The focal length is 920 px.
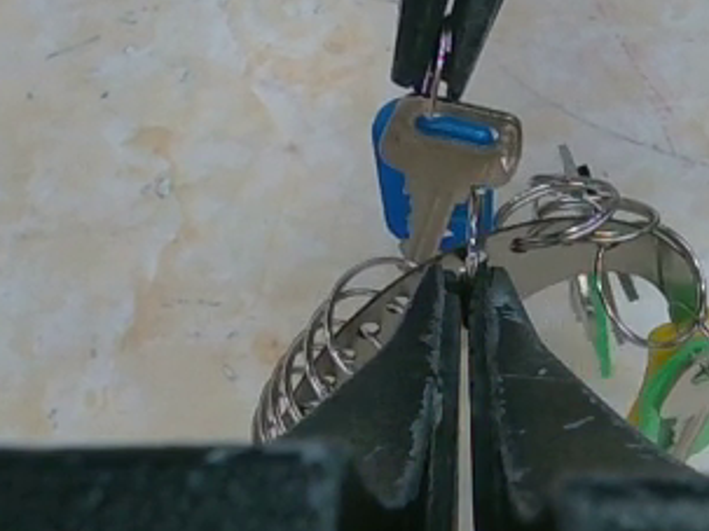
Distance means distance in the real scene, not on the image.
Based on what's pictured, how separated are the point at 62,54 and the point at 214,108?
8.8 cm

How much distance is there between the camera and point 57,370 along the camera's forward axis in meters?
0.315

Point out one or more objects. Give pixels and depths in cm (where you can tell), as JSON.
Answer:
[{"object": "blue key", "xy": [394, 185], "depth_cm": 16.7}, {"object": "green key", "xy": [686, 380], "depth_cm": 16.9}, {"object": "keyring", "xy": [317, 345]}]

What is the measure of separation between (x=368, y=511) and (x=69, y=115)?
1.200 feet

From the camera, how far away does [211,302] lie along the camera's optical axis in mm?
314

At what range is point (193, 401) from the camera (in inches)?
11.63

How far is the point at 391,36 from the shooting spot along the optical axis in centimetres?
36.3

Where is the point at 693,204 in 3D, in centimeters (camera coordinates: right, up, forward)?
(11.0, 1.9, 28.7)

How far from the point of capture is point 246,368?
0.974 feet

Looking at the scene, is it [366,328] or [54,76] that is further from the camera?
[54,76]

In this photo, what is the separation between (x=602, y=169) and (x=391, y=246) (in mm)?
76

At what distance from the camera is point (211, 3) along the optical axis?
0.401 metres

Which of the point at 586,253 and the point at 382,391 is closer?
the point at 382,391

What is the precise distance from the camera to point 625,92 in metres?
0.318

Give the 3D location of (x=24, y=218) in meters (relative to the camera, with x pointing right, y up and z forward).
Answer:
(-0.122, 0.018, 0.356)

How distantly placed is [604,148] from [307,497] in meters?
0.290

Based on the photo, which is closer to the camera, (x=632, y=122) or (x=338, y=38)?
(x=632, y=122)

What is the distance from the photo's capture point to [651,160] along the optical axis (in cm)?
30.0
